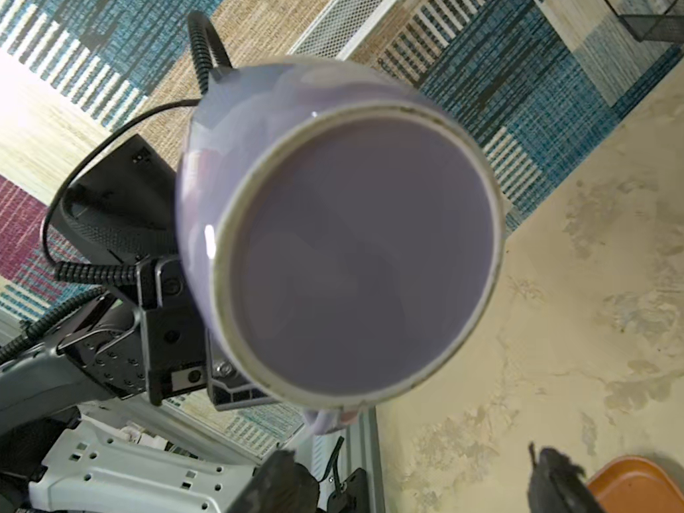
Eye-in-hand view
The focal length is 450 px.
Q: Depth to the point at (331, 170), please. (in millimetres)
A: About 93 millimetres.
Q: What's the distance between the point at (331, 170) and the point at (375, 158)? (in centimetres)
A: About 1.0 centimetres.
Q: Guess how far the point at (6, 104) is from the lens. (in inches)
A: About 25.7 inches.
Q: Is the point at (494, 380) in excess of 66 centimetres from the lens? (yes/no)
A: No.
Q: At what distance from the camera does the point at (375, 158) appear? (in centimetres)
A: About 9.4 centimetres.
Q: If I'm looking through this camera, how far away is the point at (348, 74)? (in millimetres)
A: About 103 millimetres.
